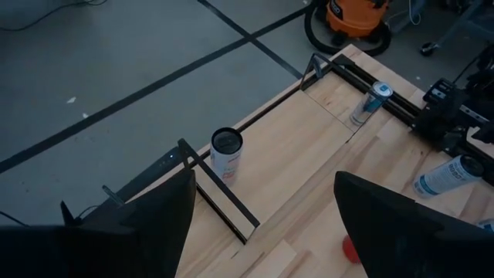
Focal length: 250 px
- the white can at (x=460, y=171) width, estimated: 5.9 centimeters
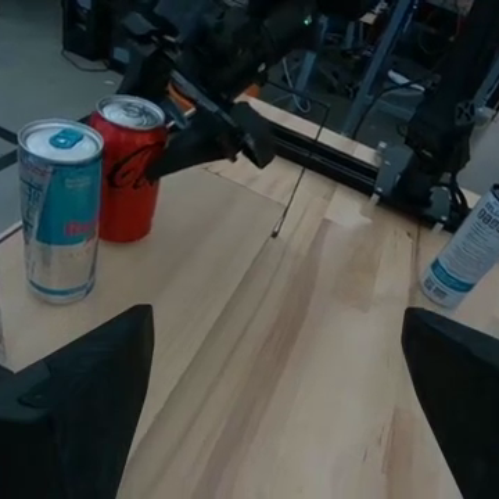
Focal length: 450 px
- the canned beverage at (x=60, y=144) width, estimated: 4.8 centimeters
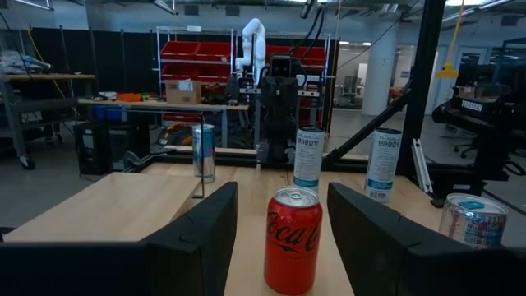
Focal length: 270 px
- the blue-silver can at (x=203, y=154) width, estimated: 4.8 centimeters
